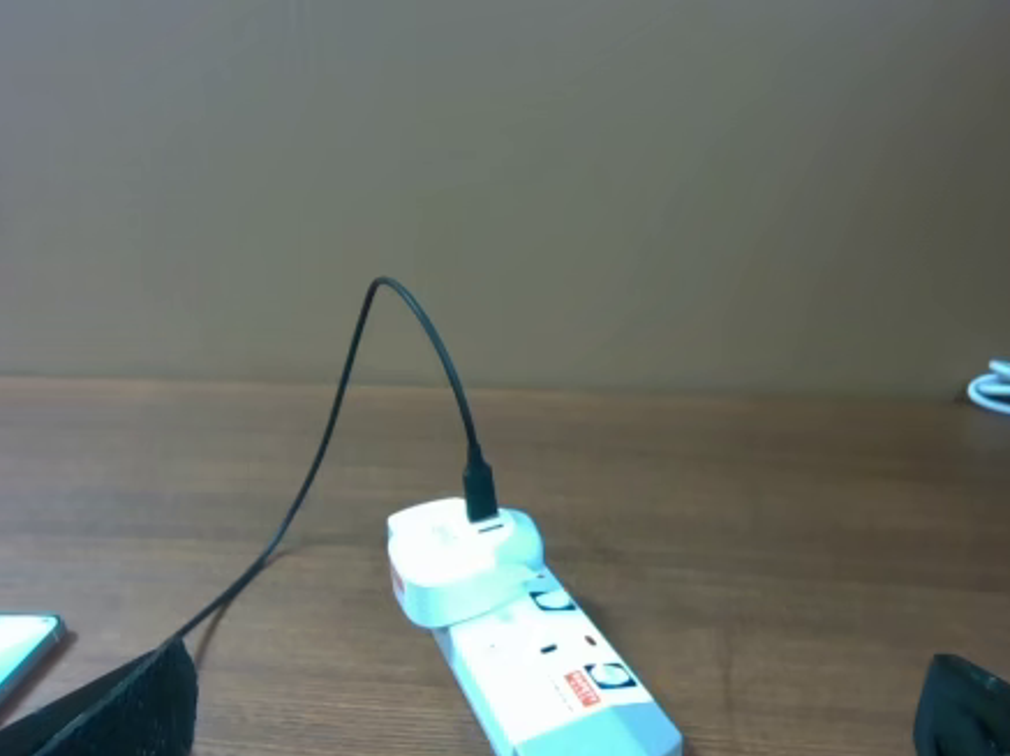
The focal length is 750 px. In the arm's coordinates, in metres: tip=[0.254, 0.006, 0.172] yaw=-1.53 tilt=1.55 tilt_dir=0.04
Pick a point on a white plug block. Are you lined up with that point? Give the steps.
White plug block: at (463, 565)
Where the gripper would land if lowered straight down: below the picture
Error right in the picture ≈ -0.042 m
Error up in the picture ≈ 0.202 m
Picture right, in the arm's axes = (cos(yaw), sin(yaw)) = (cos(-1.53), sin(-1.53)) = (0.041, -0.999)
Picture up, in the arm's axes = (-sin(yaw), cos(yaw)) = (0.999, 0.041)
Move = error right × picture right + error up × picture up = -0.042 × (0.041, -0.999) + 0.202 × (0.999, 0.041) = (0.200, 0.050) m
Goal = tip + move = (0.254, 0.006) + (0.200, 0.050) = (0.454, 0.056) m
Length of the move = √(0.200² + 0.050²) = 0.206 m
Lined up (within 0.02 m)? 0.206 ≥ 0.02, so no
